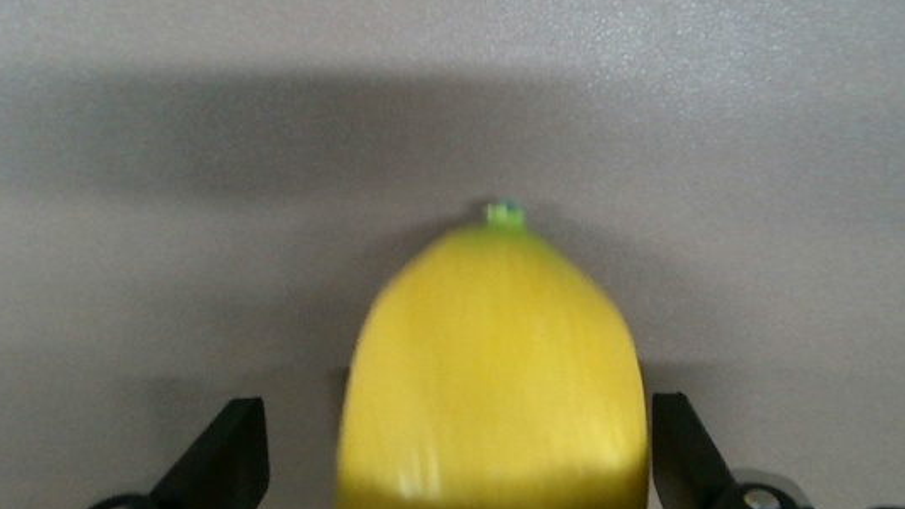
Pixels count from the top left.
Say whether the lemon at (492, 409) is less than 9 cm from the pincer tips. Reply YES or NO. YES.
